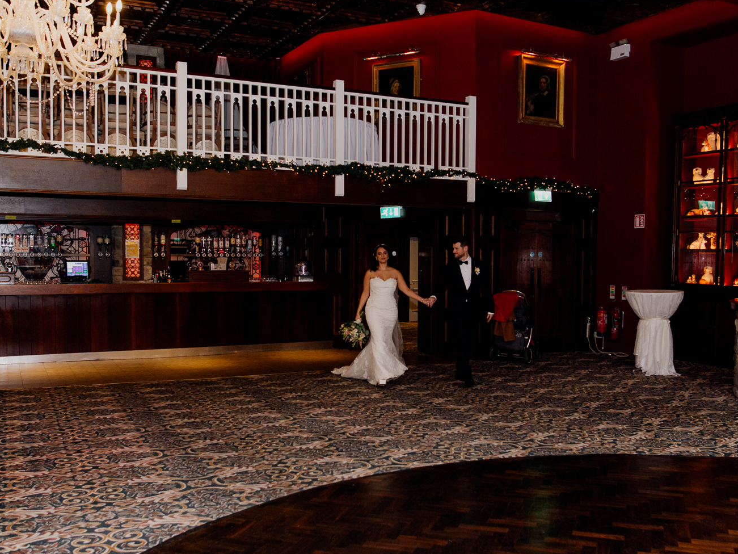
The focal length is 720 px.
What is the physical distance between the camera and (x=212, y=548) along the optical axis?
3.68m

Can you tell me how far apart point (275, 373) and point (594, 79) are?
7060 mm

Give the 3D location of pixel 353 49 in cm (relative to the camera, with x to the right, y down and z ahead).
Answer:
(-24, -374, 1203)

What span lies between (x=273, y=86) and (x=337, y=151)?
1136 mm

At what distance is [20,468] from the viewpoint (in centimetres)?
510

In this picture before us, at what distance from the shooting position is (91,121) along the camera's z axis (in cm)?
891

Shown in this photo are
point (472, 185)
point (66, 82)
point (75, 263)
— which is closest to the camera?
point (66, 82)

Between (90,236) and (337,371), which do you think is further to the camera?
(90,236)

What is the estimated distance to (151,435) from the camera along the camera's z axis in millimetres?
6080

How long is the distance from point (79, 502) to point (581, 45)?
10357 mm

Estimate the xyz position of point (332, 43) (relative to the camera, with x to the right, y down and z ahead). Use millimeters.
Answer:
(-597, -3893, 12225)

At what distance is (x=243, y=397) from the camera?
25.6 ft

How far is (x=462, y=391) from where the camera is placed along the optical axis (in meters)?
8.02

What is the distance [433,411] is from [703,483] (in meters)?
2.77

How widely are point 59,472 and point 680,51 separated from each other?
10560mm

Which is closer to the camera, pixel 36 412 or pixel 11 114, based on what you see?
pixel 36 412

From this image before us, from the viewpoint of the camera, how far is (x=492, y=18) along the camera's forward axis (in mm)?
11076

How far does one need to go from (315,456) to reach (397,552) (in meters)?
1.87

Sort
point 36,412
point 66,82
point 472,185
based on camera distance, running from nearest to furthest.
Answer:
point 36,412
point 66,82
point 472,185

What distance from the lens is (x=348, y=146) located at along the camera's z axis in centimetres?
974

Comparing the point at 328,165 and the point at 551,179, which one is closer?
the point at 328,165

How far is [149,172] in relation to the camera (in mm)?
8685

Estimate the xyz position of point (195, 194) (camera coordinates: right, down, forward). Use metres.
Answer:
(-2.11, -0.99, 8.91)
